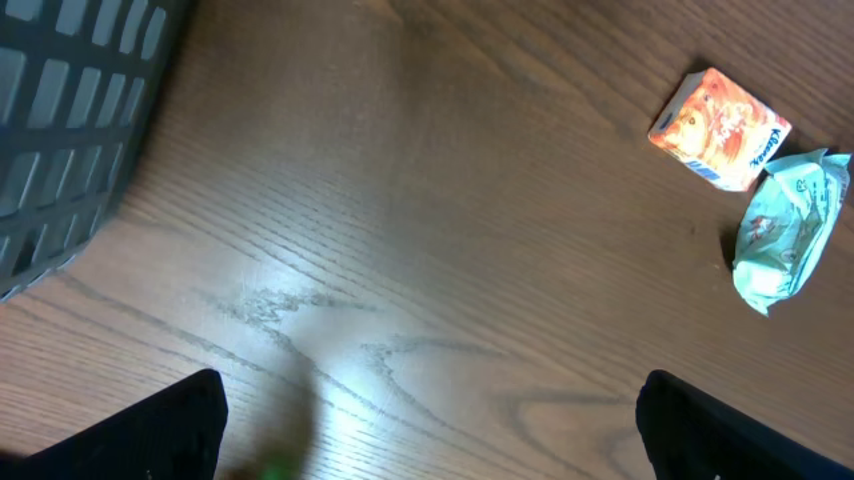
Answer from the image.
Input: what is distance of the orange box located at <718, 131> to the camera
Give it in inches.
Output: About 11.0 in from the camera.
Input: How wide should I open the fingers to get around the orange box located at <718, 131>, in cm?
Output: 7.5 cm, roughly.
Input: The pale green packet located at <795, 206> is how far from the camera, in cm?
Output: Approximately 30.4 cm.
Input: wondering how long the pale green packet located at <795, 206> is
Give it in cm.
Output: Somewhere around 12.2 cm.
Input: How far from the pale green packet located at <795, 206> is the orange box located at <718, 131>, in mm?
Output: Roughly 89 mm.
